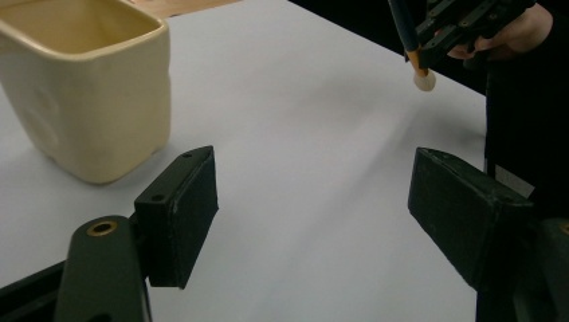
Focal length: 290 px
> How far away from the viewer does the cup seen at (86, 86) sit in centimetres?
Maybe 15.9 centimetres.
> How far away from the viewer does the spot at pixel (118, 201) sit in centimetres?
Maybe 21.9 centimetres.
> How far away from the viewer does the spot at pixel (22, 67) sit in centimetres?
Maybe 15.9 centimetres.
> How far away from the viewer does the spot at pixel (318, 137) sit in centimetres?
Maybe 33.7 centimetres.
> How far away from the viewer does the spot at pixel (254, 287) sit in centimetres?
Maybe 20.2 centimetres.
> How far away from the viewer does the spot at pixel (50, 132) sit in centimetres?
Maybe 18.7 centimetres.
